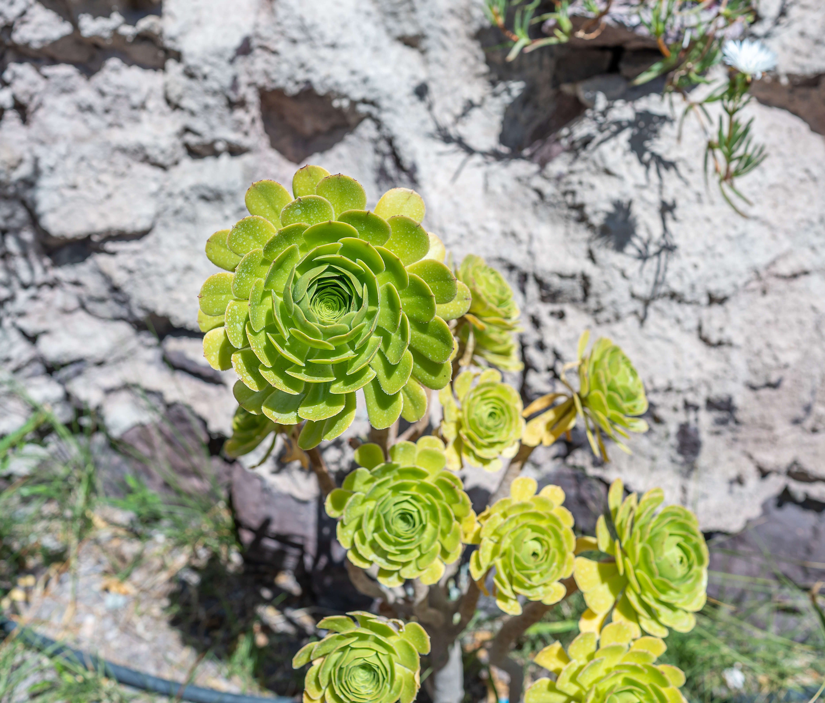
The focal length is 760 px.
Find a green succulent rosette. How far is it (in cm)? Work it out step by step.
Position in the image: (327, 305)
Endpoints: (268, 181), (387, 426)
Apparent span = sqrt((387 - 268)**2 + (426 - 181)**2) = 272 px
Real span ~ 18.2 cm
Distance = focal length * real span / apparent span = 760 * 18.2 / 272 = 50.9 cm
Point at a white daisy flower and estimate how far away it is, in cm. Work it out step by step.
Position in the image: (749, 57)
Endpoints: (722, 49), (775, 64)
Apparent span = sqrt((775 - 722)**2 + (64 - 49)**2) = 55 px
Real span ~ 5.2 cm
Distance = focal length * real span / apparent span = 760 * 5.2 / 55 = 71.9 cm
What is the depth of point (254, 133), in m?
0.914
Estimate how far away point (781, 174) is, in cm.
84.9
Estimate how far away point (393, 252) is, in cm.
50.9
